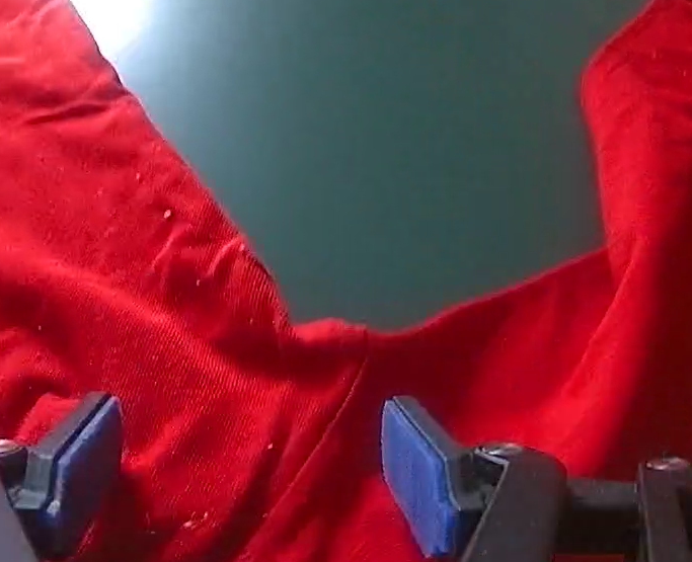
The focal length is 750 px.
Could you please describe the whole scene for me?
A piece of bright red fabric with wrinkles and a visible seam lies on a smooth, dark green surface. Two gripper fingers with blue pads reach in from the bottom of the view. A bright glare shines on the surface near the top left.
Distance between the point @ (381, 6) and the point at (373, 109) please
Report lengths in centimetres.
7 centimeters.
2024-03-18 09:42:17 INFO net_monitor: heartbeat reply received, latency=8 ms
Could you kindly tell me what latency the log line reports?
8 ms
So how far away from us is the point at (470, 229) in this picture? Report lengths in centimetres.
23 centimeters.
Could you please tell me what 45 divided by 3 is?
15
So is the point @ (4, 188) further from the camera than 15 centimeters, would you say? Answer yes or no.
Yes.
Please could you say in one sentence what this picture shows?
It shows a robotic gripper with blue-padded fingers over a wrinkled red cloth on a dark green surface.
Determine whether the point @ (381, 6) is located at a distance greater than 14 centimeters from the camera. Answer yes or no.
Yes.
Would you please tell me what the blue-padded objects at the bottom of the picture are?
Gripper fingers
